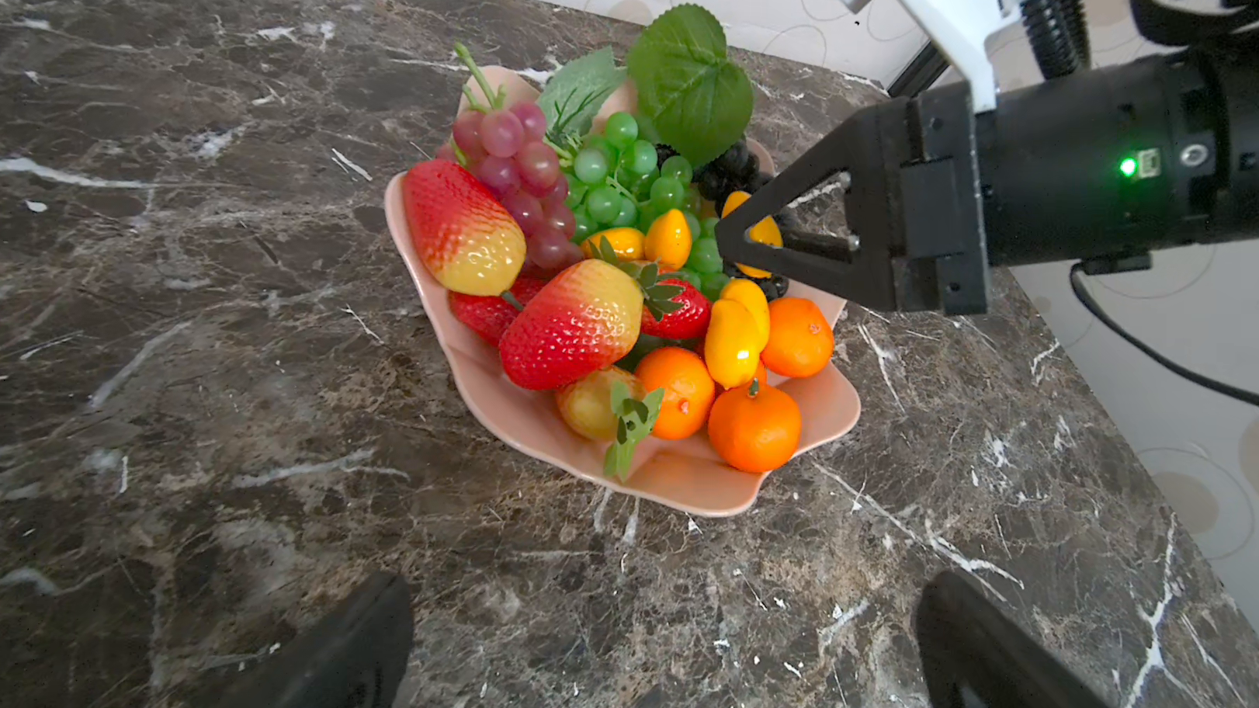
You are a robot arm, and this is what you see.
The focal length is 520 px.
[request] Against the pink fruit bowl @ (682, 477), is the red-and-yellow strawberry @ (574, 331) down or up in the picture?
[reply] up
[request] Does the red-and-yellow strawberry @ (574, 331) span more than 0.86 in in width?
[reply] yes
